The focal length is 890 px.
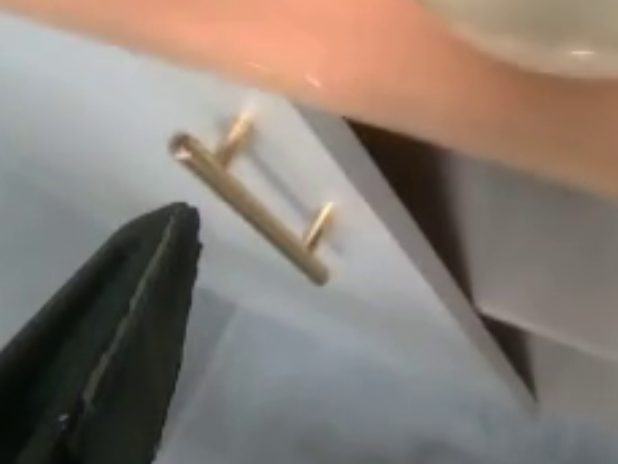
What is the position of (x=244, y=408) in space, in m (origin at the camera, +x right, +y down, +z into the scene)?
(-0.072, 0.210, 1.073)

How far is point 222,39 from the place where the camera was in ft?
0.92

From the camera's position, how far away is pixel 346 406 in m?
1.02

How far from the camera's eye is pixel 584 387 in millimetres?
815

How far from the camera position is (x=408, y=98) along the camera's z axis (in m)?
0.25

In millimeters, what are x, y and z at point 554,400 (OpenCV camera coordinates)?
(237, 164, 824)

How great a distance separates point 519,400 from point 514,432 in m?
0.10

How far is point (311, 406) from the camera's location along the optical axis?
104.0cm

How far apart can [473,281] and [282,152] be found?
25.2cm

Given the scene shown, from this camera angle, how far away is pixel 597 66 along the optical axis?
0.21m

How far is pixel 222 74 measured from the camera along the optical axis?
28.1 centimetres

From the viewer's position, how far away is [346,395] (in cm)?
102.5

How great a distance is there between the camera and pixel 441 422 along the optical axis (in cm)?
96.5

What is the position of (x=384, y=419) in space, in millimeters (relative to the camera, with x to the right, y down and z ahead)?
(88, 213, 996)

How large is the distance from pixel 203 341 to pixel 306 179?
72.3cm
